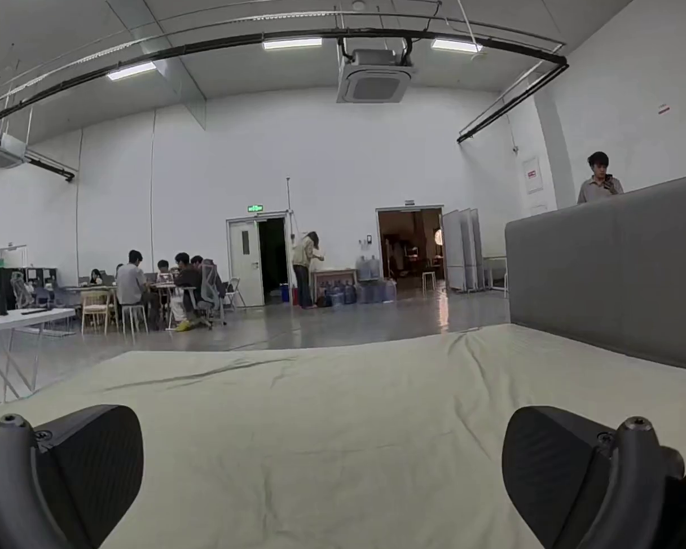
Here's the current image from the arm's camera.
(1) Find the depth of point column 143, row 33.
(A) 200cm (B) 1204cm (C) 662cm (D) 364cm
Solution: D
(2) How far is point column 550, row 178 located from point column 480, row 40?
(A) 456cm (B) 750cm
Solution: A
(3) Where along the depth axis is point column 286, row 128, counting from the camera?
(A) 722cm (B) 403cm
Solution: A
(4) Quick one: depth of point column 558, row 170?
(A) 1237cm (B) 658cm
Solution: B
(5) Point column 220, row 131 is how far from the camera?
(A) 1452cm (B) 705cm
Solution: B
